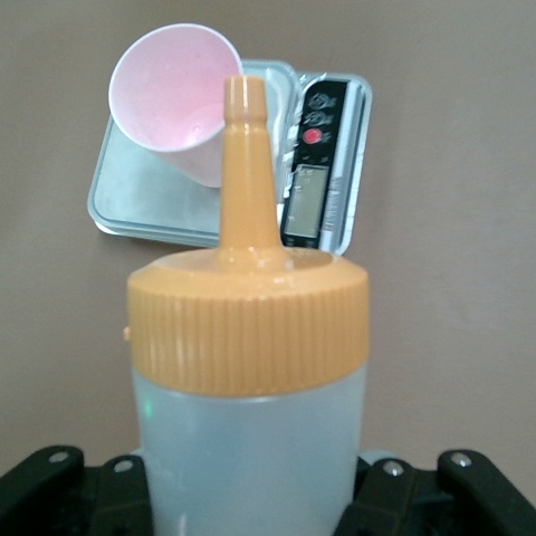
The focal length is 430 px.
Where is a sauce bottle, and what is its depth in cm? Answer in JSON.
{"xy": [248, 379], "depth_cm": 7.3}
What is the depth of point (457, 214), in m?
0.32
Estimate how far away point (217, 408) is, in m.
0.07
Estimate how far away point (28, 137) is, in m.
0.39
